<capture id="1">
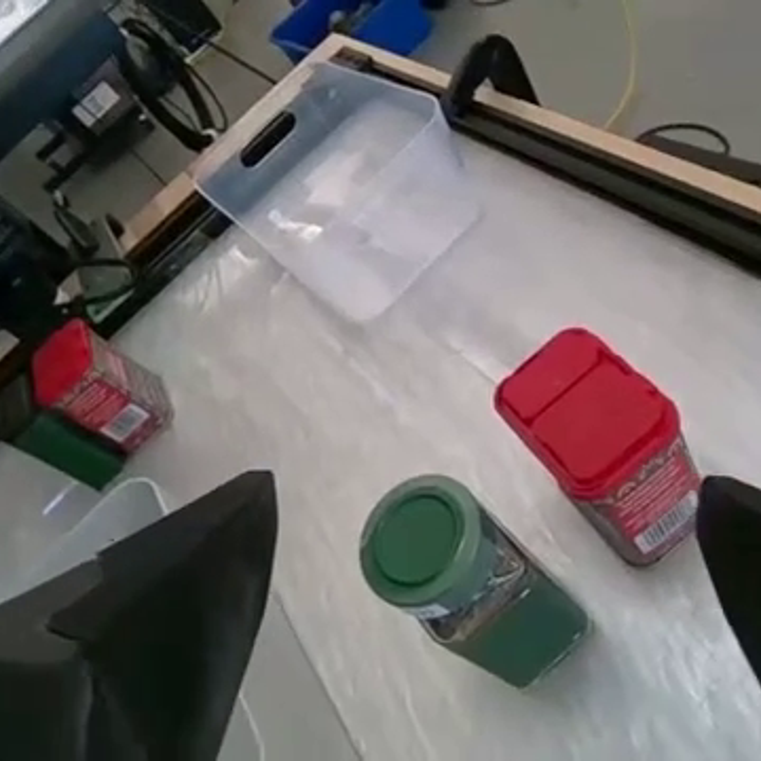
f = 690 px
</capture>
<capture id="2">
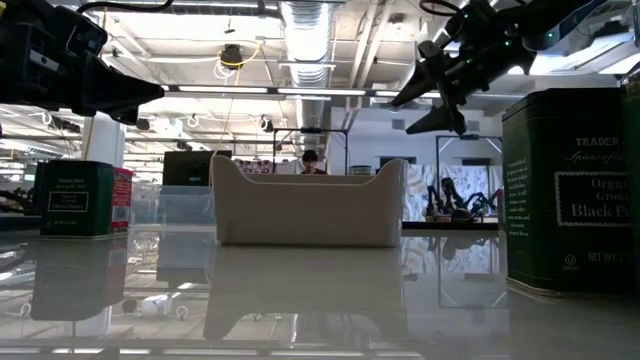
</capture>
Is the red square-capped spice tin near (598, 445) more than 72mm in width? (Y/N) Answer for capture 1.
N
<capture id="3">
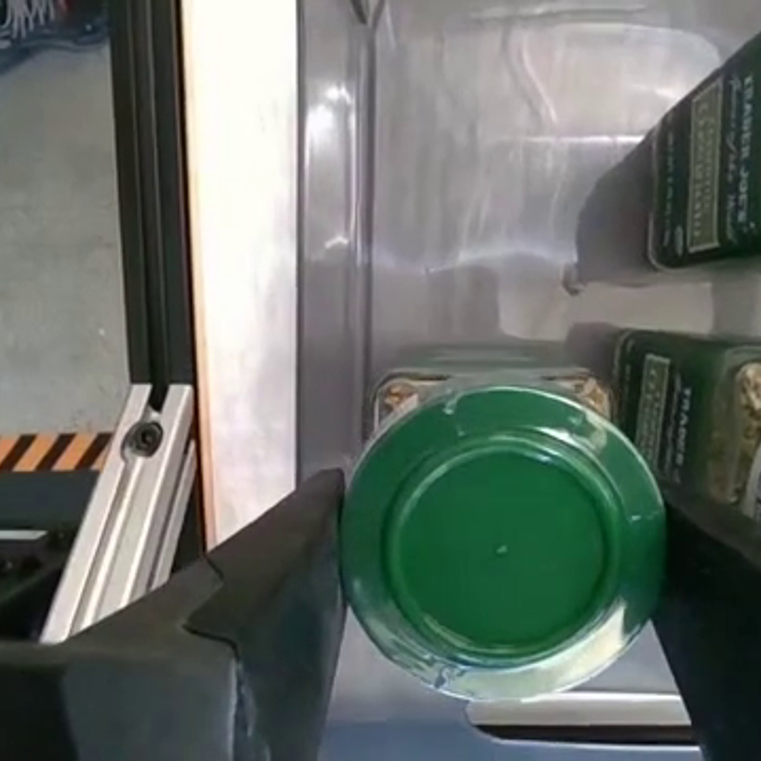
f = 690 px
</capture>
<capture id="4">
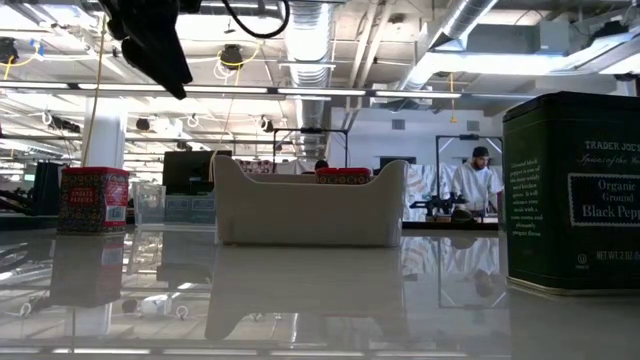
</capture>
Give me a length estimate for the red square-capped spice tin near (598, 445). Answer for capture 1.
Somewhere around 97mm.
